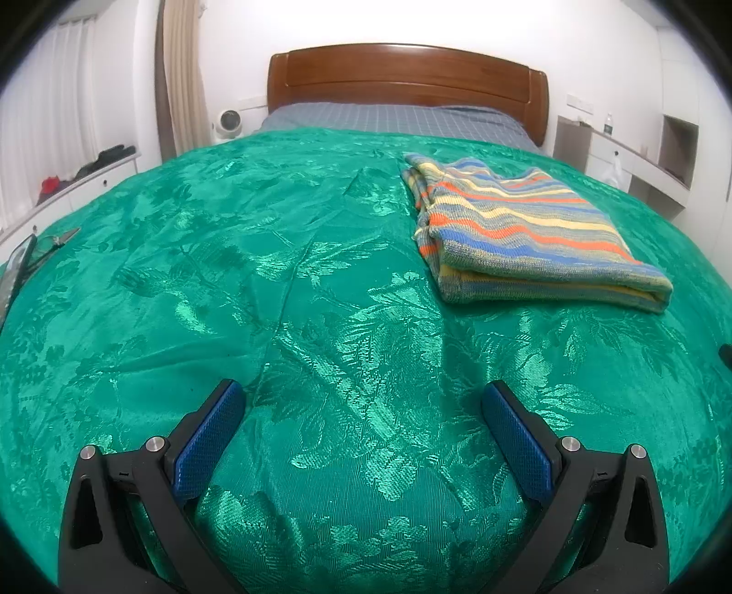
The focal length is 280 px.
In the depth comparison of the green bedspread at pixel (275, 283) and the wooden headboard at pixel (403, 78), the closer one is the green bedspread.
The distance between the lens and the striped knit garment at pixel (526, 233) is 0.136 metres.
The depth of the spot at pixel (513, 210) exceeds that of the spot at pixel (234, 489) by 0.095 metres.
